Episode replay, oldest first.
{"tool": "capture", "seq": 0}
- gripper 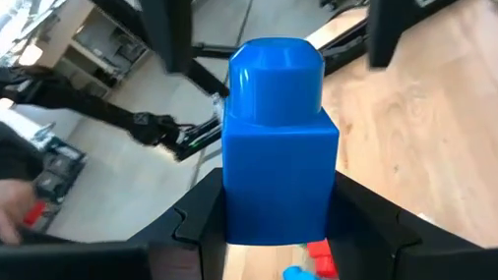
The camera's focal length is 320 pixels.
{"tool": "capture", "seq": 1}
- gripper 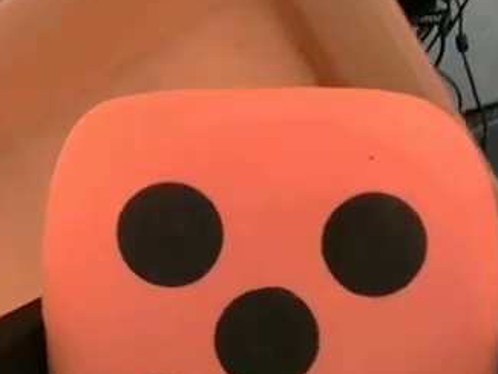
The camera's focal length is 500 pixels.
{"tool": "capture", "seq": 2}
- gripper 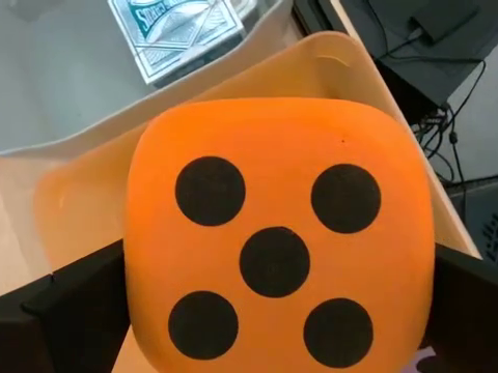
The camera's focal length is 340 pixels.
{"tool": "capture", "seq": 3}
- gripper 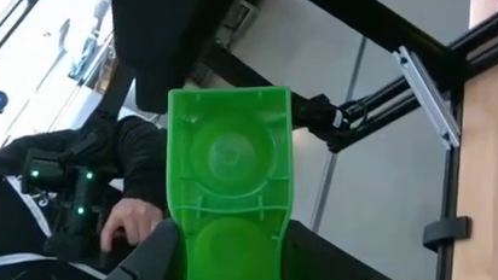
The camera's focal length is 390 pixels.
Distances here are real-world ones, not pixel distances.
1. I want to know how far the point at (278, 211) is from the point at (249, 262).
It's about 0.015 meters.
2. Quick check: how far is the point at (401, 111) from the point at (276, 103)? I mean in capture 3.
Just about 0.626 meters.
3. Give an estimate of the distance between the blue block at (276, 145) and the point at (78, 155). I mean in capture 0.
Estimated: 5.638 meters.
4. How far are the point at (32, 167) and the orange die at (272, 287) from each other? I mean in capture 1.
Straight line: 0.133 meters.
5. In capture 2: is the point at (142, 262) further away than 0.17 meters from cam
no
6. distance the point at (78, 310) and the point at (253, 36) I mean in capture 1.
roughly 0.128 meters
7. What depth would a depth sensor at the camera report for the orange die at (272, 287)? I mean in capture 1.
Around 0.077 meters.
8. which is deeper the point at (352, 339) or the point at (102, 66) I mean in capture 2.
The point at (102, 66) is more distant.
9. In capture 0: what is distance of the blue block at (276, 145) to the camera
About 0.085 meters from the camera.
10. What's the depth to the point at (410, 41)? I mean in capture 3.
Looks like 0.568 meters.
